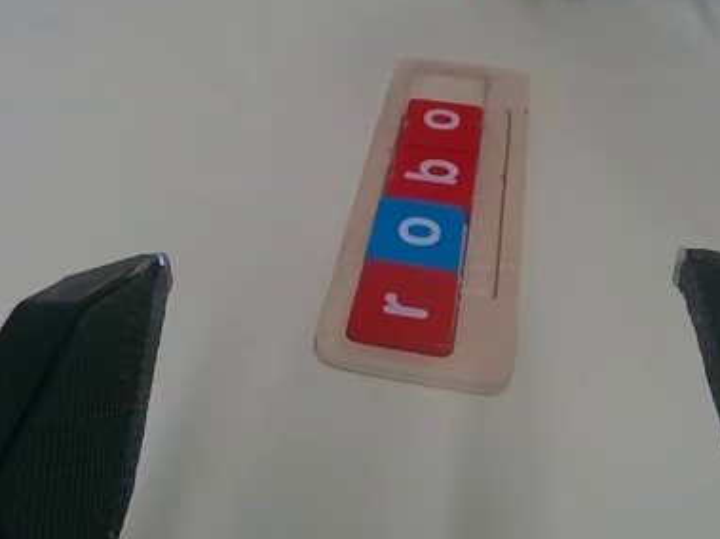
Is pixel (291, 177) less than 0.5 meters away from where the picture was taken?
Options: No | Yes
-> Yes
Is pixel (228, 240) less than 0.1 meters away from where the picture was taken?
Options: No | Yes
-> No
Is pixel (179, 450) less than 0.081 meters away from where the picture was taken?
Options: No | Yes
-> No
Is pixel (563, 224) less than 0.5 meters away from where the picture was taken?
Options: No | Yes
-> Yes
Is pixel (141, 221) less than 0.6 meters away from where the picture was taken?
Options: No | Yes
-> Yes
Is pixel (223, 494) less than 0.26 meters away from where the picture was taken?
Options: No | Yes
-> Yes
